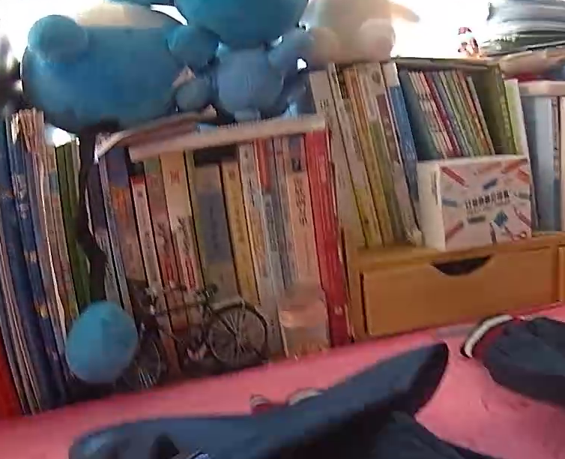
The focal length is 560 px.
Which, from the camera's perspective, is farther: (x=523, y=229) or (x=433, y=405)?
(x=523, y=229)

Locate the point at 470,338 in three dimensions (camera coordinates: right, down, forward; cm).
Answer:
(17.9, 10.3, 50.8)

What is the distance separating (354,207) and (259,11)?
0.800 ft

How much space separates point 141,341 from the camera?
549 millimetres

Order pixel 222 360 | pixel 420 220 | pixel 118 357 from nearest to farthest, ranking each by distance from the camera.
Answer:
pixel 118 357 < pixel 222 360 < pixel 420 220

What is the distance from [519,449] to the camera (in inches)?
13.93

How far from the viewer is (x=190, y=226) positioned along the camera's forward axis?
573 millimetres

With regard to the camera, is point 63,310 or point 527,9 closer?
point 63,310

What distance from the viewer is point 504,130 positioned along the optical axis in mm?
645

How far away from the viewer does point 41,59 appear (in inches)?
19.32

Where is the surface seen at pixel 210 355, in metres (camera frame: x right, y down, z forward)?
(-0.076, 0.127, 0.568)

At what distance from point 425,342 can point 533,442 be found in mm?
207

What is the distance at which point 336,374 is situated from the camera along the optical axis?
521 mm

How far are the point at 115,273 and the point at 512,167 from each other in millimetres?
435

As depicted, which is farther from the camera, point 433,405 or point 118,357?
point 118,357

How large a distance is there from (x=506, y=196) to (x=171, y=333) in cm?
38.8

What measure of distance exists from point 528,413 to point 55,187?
0.473 m

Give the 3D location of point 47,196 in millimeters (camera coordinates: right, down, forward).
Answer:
(-229, -39, 511)

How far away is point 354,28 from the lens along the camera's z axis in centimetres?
60.5

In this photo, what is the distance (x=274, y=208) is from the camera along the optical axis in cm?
58.8

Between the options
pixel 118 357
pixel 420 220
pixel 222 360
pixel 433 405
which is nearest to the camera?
pixel 433 405

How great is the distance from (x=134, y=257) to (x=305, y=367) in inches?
8.13

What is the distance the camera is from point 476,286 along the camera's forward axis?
58.8 cm
